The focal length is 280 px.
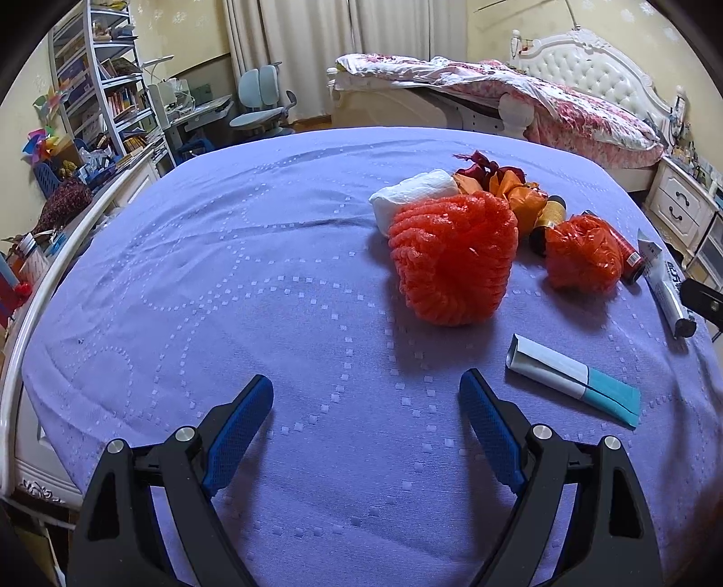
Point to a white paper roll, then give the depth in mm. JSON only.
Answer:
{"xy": [414, 194], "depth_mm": 158}

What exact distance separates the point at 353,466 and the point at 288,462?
28 mm

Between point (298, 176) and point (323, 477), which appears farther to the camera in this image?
point (298, 176)

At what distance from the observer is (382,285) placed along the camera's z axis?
0.521ft

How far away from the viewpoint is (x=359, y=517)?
0.085 m

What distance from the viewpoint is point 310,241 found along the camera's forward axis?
7.49 inches

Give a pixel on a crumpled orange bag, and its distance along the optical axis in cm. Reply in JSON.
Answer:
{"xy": [581, 258], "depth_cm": 11.8}

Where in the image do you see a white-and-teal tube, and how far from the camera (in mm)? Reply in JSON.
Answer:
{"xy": [572, 379], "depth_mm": 99}

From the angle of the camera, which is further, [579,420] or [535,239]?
[535,239]

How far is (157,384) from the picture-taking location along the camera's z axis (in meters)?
0.126

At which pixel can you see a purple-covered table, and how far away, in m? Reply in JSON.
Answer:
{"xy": [226, 280], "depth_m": 0.174}

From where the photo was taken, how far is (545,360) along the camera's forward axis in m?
0.106

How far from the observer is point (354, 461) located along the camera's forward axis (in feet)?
0.331

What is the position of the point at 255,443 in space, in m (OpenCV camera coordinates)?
(-0.048, 0.063, 0.107)

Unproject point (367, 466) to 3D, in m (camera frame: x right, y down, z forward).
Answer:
(0.002, 0.066, 0.099)

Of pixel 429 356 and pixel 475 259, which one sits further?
pixel 429 356

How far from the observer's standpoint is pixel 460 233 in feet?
0.338

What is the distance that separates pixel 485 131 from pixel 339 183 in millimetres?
682

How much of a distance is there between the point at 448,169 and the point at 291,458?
277mm

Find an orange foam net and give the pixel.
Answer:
[452,258]

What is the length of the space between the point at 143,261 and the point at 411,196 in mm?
250

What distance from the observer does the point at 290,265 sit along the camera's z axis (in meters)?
0.176
